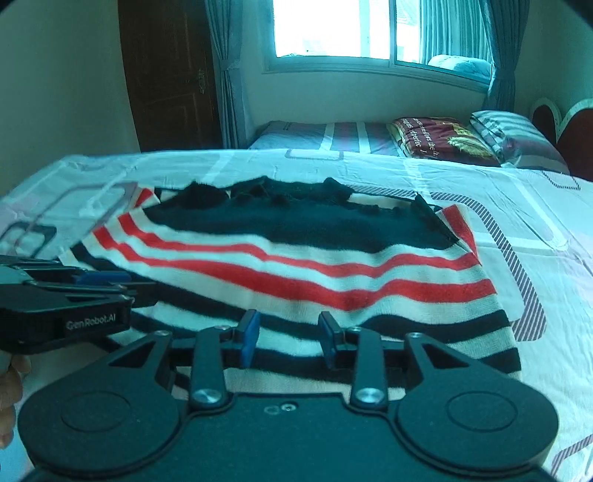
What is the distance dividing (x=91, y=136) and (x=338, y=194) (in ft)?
7.041

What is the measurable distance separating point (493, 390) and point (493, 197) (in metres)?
0.425

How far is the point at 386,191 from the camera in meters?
0.372

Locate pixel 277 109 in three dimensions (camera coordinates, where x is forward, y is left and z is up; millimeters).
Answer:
(1732, 114, 1008)

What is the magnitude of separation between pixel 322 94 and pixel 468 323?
1.849 m

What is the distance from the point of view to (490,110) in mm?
1351

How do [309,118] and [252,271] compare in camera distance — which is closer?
[252,271]

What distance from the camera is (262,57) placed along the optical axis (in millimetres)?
1523

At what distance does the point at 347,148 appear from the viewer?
1334 millimetres

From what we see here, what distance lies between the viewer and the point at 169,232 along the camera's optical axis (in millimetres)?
292

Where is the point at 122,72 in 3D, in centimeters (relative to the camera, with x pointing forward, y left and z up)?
(160.3, 143.3, 152.4)

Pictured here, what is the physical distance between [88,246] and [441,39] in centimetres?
331.5

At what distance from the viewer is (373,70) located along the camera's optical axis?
148.9cm

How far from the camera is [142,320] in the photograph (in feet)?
0.653

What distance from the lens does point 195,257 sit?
0.246m

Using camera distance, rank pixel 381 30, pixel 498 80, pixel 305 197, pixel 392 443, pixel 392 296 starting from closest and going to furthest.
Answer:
pixel 392 443 < pixel 392 296 < pixel 305 197 < pixel 498 80 < pixel 381 30

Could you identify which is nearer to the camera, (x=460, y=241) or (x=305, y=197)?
(x=460, y=241)

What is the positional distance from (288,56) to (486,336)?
6.452 feet

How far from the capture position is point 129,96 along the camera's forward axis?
69.17 inches

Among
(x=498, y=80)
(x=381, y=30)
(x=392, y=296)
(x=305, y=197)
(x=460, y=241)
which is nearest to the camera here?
(x=392, y=296)

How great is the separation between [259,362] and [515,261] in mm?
297

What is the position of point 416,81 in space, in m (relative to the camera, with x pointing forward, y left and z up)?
(1.464, -0.831, 1.169)

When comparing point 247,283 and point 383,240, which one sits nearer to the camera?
point 247,283
